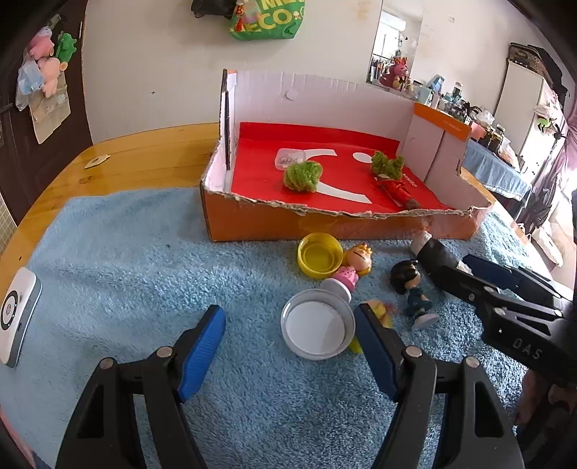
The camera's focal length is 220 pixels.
(1) Point (400, 185) — depth?
Solution: 21cm.
(2) need distance point (169, 83) to point (134, 134)
Solution: 89cm.
(3) So how far away from us is point (199, 144) in this picture?
Solution: 29cm.
(4) Find the depth of point (312, 381).
Solution: 10cm.
(5) What's the depth of point (225, 309) in this frame?
Solution: 12cm.
